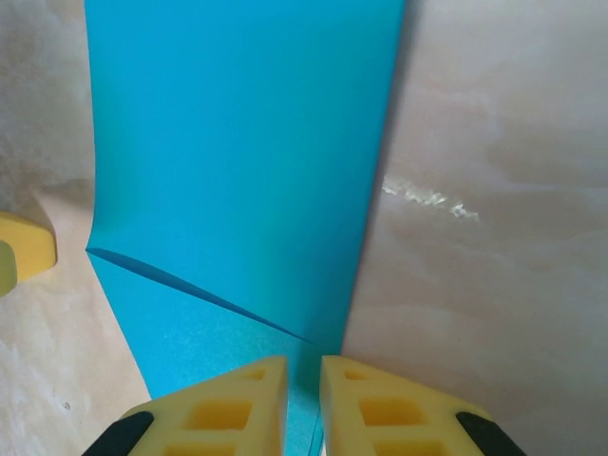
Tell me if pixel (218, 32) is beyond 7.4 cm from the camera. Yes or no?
Yes.

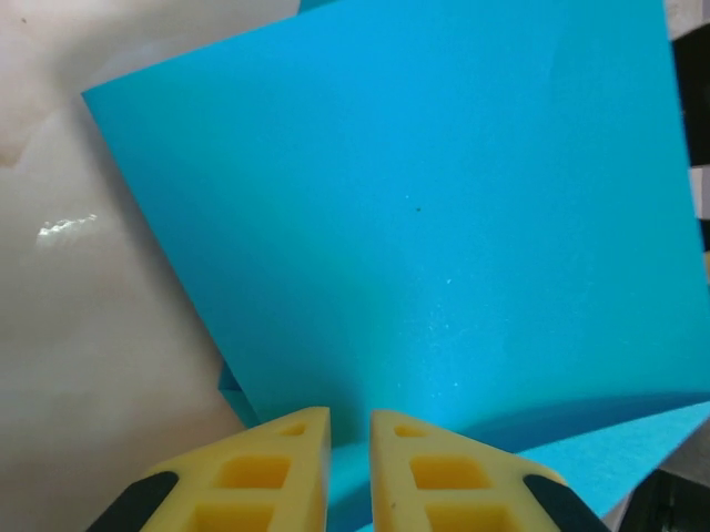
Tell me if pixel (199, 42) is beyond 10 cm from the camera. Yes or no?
No.

